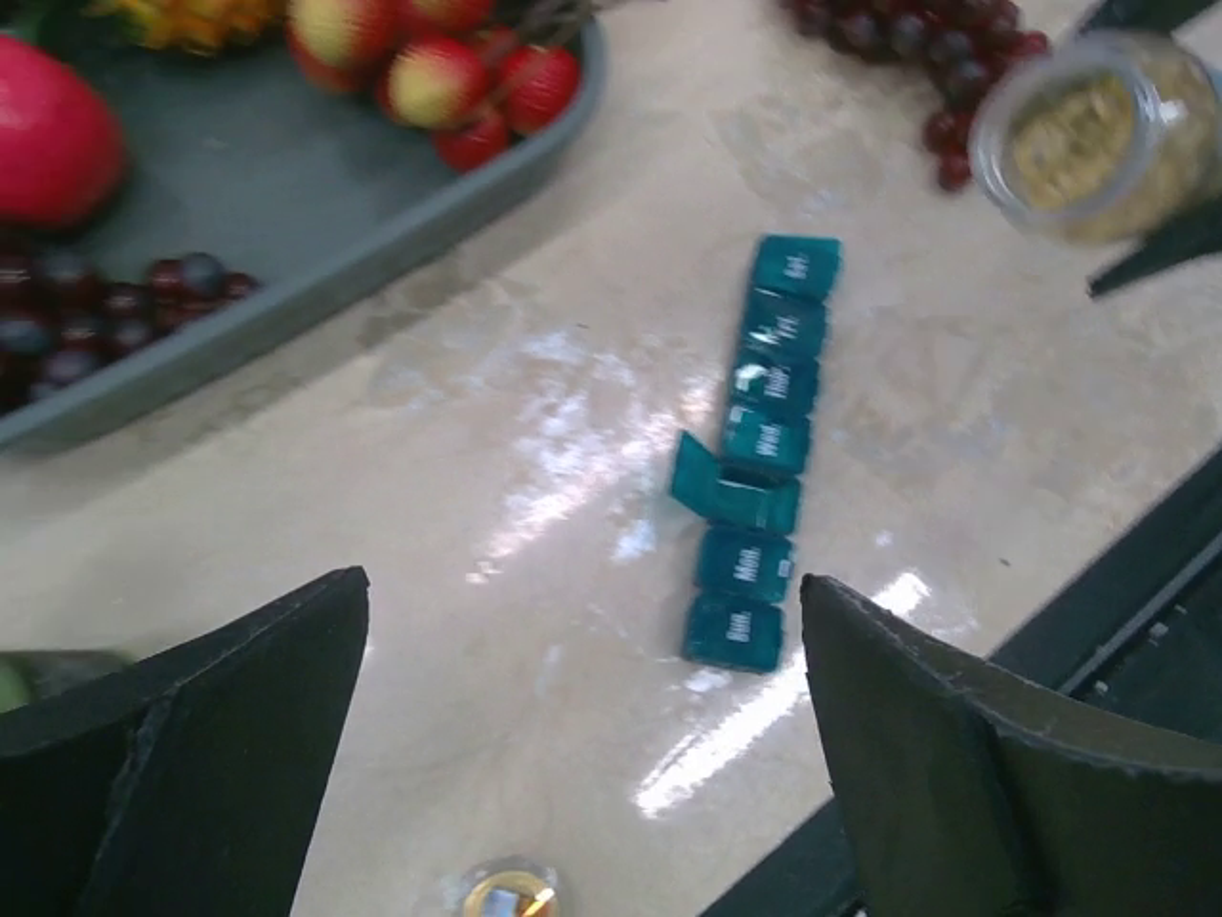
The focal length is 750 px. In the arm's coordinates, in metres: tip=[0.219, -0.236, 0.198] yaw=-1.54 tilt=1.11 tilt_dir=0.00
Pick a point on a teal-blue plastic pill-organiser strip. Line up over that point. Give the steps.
Teal-blue plastic pill-organiser strip: pixel (749, 488)
Spot straight below the gripper: (571, 632)
Offset right in the image: about 0.078 m
Offset up in the image: about 0.063 m
Image right, in the arm's axes = (cos(yaw), sin(yaw)) = (cos(-1.54), sin(-1.54)) = (0.031, -1.000)
Image up, in the arm's axes = (-sin(yaw), cos(yaw)) = (1.000, 0.031)
Move = offset right * image right + offset up * image up = 0.078 * (0.031, -1.000) + 0.063 * (1.000, 0.031) = (0.065, -0.076) m
Goal = tip + move = (0.219, -0.236) + (0.065, -0.076) = (0.284, -0.312) m
Distance to move = sqrt(0.065^2 + (-0.076)^2) = 0.100 m
Lined up to begin with (within 0.02 m)? 0.100 >= 0.02, so no
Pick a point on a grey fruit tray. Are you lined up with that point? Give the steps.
Grey fruit tray: pixel (270, 172)
Spot straight below the gripper: (571, 632)
Offset right in the image: about -0.152 m
Offset up in the image: about 0.220 m
Image right, in the arm's axes = (cos(yaw), sin(yaw)) = (cos(-1.54), sin(-1.54)) = (0.031, -1.000)
Image up, in the arm's axes = (-sin(yaw), cos(yaw)) = (1.000, 0.031)
Move = offset right * image right + offset up * image up = -0.152 * (0.031, -1.000) + 0.220 * (1.000, 0.031) = (0.215, 0.159) m
Goal = tip + move = (0.219, -0.236) + (0.215, 0.159) = (0.434, -0.077) m
Distance to move = sqrt(0.215^2 + 0.159^2) = 0.267 m
Lined up (within 0.02 m)? 0.267 >= 0.02, so no
